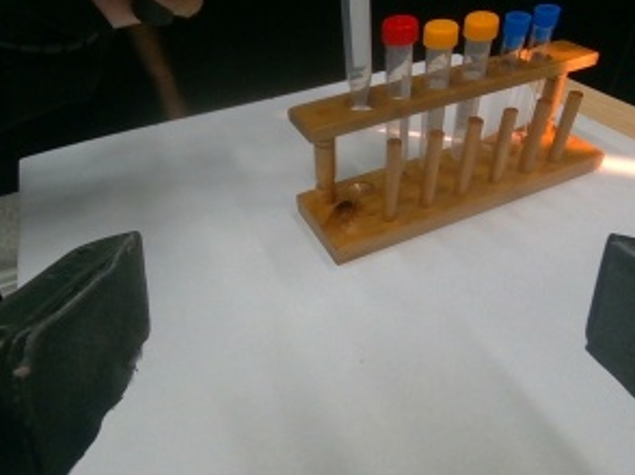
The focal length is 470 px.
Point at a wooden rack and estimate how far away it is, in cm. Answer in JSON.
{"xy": [374, 210], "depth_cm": 32.7}
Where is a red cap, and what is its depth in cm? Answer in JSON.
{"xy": [400, 24], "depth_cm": 27.5}
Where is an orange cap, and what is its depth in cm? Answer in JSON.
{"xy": [441, 29], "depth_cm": 28.8}
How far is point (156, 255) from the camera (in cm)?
32.4
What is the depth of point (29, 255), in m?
0.33
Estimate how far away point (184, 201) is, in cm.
37.1
